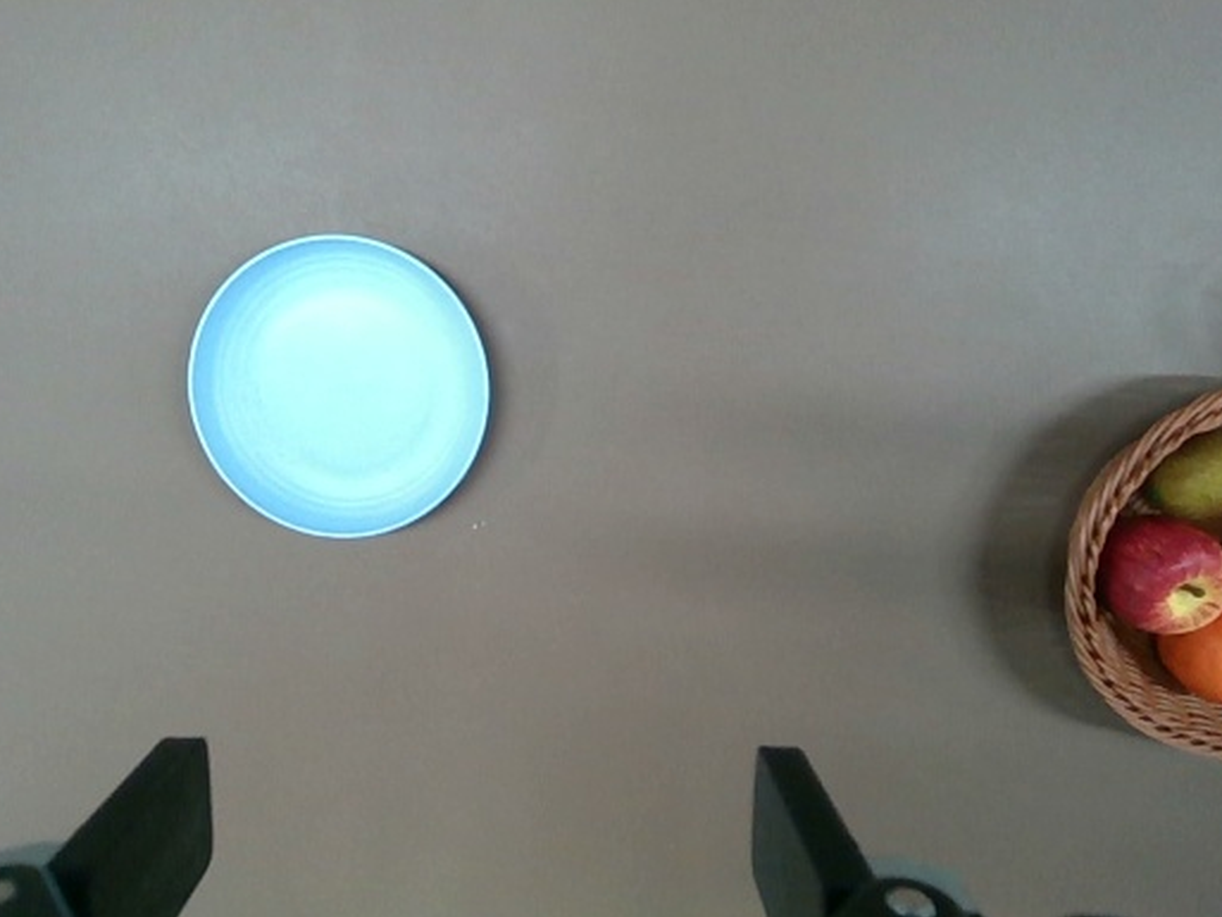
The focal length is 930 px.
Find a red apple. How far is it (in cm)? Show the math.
Pixel: (1166, 577)
Edges: (1168, 518), (1168, 632)
Size in the image = 632 - 518 = 114 px
Real size ≈ 6.9 cm
Depth = focal length · real size / size in the image = 930 · 6.9 / 114 = 56.3 cm
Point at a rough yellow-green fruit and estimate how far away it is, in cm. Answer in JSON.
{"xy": [1218, 470], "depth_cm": 54.5}
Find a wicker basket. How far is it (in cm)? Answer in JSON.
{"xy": [1118, 660], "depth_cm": 59.3}
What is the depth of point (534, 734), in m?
0.66
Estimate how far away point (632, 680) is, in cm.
65.3
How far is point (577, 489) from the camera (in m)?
0.63
